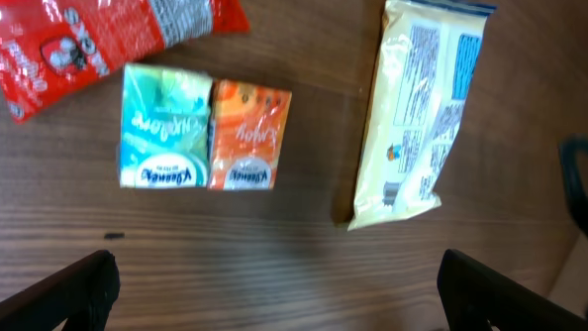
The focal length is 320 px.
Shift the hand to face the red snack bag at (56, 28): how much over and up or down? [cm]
Jog 10.2 centimeters to the left and 6.0 centimeters up.

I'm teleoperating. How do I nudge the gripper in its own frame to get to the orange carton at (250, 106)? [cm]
Move the gripper 1.8 centimeters to the left, 0.6 centimeters up and 13.5 centimeters forward.

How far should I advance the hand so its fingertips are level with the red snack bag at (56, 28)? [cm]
8.6 centimeters in the pointing direction.

